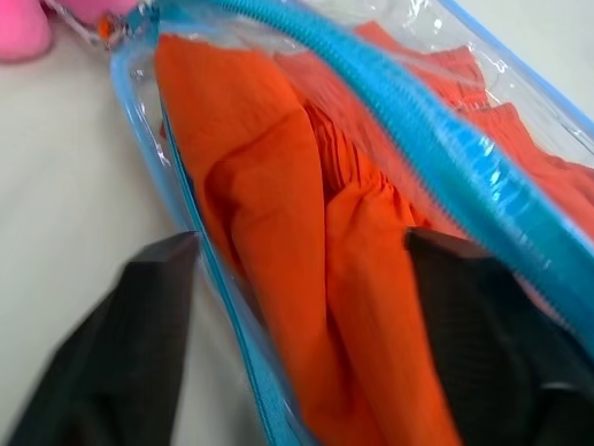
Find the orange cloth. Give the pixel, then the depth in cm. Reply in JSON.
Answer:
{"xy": [257, 161], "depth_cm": 13.6}

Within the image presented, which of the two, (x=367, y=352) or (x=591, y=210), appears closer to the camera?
(x=367, y=352)

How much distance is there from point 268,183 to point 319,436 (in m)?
0.07

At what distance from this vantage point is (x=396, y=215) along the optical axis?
0.15 metres

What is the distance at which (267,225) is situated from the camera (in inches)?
5.11

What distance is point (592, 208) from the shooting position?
20.7cm

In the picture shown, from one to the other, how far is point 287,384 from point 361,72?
0.273ft

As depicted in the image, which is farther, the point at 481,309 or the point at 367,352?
the point at 367,352

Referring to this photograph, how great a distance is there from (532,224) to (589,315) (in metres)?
0.02

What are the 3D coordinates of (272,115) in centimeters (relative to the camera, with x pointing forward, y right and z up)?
(13.8, -0.7, 3.3)

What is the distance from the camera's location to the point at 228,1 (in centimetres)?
11.6

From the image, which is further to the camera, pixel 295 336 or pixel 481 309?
pixel 295 336

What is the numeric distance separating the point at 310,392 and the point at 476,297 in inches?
2.46

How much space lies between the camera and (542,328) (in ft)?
0.22

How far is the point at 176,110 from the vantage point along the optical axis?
14.1 centimetres

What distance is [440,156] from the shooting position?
8.6 cm

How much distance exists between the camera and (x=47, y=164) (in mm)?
165

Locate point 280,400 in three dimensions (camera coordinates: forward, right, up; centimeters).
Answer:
(12.5, -0.4, -4.8)
